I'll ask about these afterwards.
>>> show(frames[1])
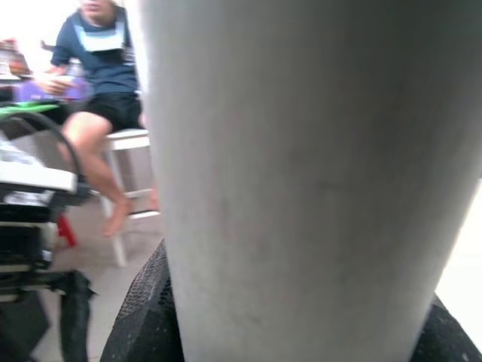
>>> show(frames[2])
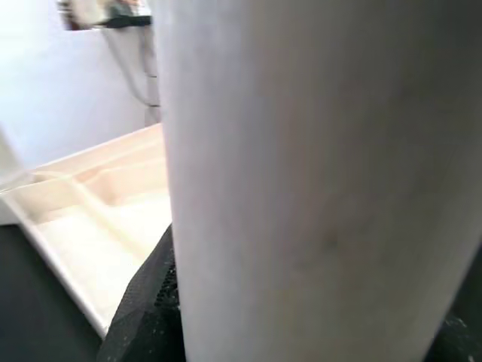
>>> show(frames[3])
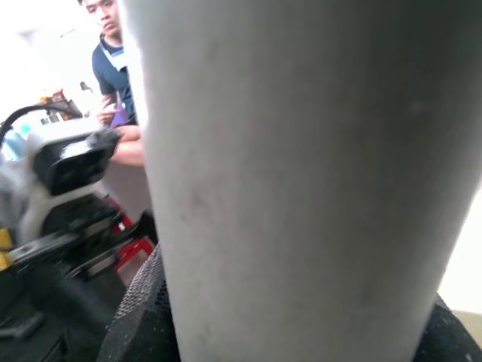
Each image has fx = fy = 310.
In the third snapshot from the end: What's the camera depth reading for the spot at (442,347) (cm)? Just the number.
6.1
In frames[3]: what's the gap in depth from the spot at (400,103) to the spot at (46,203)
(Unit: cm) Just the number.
16.0
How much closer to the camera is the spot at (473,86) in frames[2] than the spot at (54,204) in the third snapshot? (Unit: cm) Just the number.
16.2
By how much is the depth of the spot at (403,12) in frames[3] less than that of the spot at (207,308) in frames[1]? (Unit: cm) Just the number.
2.5
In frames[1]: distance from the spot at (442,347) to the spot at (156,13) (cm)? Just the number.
8.0
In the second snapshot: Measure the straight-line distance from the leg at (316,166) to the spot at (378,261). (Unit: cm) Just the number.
2.0
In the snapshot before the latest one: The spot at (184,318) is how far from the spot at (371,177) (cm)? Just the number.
4.5
